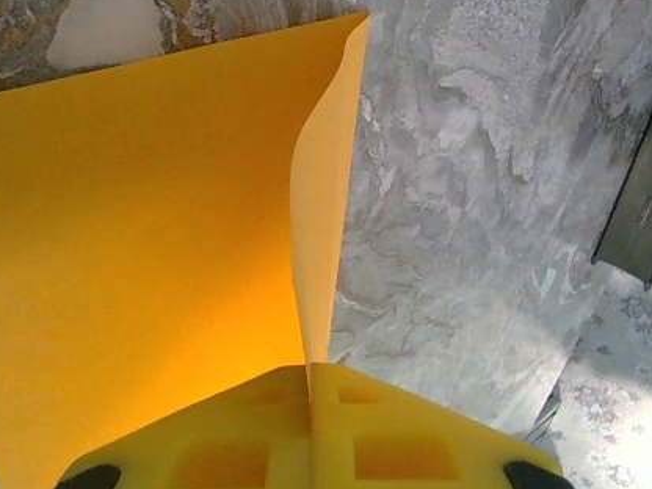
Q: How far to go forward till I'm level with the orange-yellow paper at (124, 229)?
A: 0.027 metres
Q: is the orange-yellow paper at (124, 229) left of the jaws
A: yes
